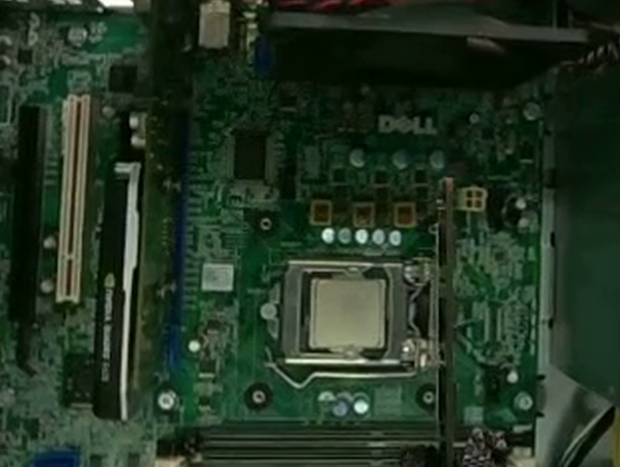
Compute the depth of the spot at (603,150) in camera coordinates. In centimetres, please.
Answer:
30.2 centimetres.
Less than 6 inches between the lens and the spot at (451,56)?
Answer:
No.
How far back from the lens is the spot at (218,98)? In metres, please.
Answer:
0.351 metres.
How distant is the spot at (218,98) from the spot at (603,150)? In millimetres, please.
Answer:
166 millimetres.
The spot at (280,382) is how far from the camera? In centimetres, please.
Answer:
35.5 centimetres.
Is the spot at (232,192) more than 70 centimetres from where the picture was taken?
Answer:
No.
